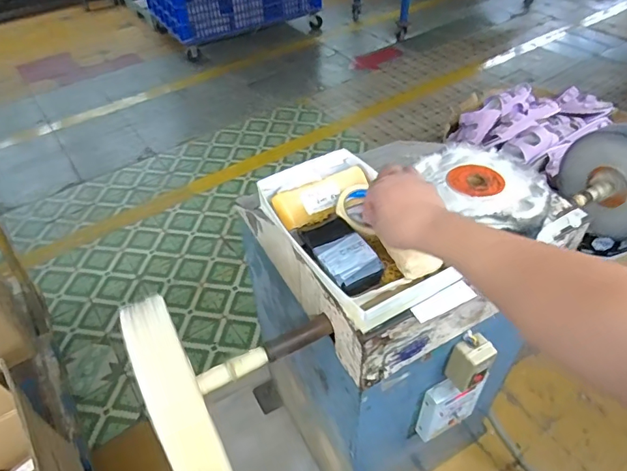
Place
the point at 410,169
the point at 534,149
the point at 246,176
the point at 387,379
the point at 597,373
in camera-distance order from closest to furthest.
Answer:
the point at 597,373
the point at 410,169
the point at 387,379
the point at 534,149
the point at 246,176

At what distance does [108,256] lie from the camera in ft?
7.00

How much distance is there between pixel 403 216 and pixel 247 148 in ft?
7.45

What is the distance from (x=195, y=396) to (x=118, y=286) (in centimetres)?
161.6

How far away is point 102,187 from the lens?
8.357 ft

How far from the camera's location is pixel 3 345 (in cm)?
127.2

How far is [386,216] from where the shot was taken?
1.885ft

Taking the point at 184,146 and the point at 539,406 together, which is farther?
the point at 184,146

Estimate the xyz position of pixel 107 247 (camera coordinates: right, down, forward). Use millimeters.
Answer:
(-971, 57, 2178)

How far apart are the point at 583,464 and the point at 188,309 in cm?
148.7

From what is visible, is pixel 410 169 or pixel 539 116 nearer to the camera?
pixel 410 169

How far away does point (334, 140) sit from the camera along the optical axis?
273.4cm

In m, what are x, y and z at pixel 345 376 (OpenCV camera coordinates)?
(0.054, 0.238, 0.786)

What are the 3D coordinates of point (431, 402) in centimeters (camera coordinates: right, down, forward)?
(23.4, 33.3, 92.1)

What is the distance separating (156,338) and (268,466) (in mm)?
1059

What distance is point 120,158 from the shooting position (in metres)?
2.73

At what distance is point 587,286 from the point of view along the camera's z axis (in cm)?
40.5

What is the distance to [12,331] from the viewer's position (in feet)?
4.32

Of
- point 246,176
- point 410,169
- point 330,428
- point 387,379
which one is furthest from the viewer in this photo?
point 246,176

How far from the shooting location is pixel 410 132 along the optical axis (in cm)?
284.4

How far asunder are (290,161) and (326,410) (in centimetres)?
181.9

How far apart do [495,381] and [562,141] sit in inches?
30.71

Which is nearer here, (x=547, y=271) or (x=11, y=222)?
(x=547, y=271)
